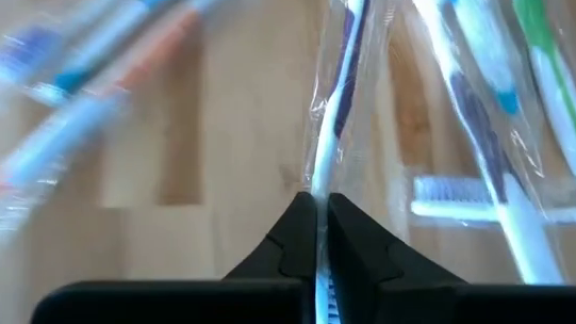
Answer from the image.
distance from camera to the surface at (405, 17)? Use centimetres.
16.5
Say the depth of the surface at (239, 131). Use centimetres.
15.4
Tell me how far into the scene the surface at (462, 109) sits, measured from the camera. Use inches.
6.1
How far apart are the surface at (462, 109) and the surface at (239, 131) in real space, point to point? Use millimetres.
101
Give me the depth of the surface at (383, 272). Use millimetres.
62
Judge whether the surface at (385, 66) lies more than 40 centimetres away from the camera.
no
